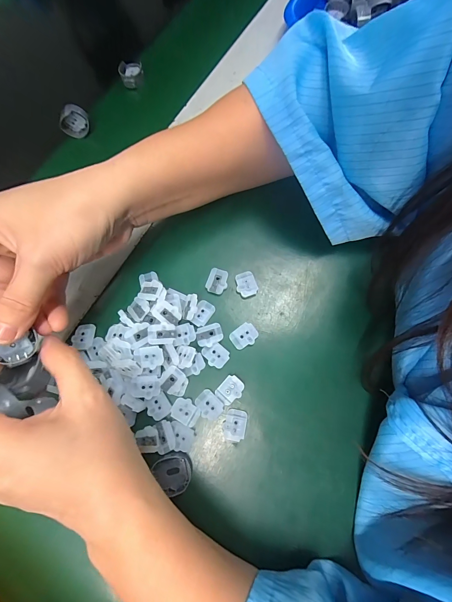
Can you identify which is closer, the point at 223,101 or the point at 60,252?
the point at 60,252

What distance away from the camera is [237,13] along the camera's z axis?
0.45 meters

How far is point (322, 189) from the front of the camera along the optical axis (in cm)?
20.4

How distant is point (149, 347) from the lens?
0.22 m

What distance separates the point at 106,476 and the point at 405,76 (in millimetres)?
273

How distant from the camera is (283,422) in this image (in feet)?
0.71

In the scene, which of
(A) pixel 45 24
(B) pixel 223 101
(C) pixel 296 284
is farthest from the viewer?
(A) pixel 45 24

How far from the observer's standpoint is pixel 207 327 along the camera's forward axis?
0.753ft

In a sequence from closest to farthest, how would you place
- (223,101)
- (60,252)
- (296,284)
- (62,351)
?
(60,252)
(62,351)
(223,101)
(296,284)

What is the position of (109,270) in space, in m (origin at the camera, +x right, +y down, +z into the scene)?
(-0.103, -0.027, 0.250)

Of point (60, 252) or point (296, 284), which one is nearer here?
point (60, 252)

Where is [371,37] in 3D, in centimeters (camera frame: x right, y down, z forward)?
(9.7, -17.5, 18.7)

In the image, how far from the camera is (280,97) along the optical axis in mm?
187

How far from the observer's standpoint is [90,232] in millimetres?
160

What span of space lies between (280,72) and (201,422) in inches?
10.00

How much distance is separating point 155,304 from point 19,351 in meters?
0.09

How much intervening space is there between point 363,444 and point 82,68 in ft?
4.18

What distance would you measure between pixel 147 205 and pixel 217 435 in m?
0.17

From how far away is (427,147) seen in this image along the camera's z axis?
0.18 m

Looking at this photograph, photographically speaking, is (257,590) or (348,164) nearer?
(257,590)

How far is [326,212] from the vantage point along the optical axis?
21.3 cm

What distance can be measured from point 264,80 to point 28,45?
1.12m

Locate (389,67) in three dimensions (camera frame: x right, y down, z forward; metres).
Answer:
(0.095, -0.136, 0.164)
